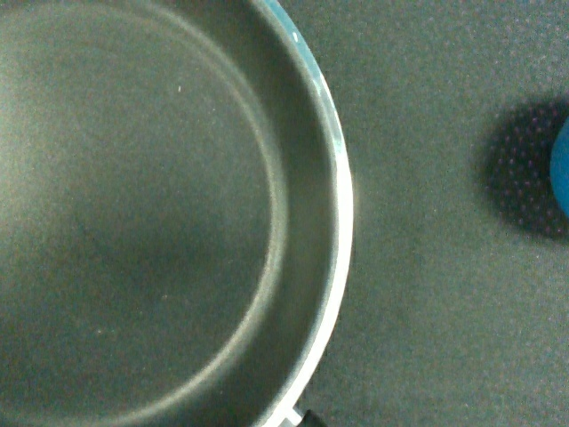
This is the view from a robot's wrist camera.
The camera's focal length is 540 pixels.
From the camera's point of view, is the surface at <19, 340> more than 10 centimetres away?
yes
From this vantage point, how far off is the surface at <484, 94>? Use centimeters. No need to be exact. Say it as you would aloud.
twenty-three centimetres
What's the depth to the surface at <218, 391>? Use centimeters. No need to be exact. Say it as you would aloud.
twenty-two centimetres
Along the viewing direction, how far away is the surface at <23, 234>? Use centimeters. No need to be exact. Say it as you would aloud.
twenty-three centimetres
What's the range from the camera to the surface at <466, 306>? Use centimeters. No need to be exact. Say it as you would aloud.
twenty-three centimetres
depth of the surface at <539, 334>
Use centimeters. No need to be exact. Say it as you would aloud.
twenty-three centimetres
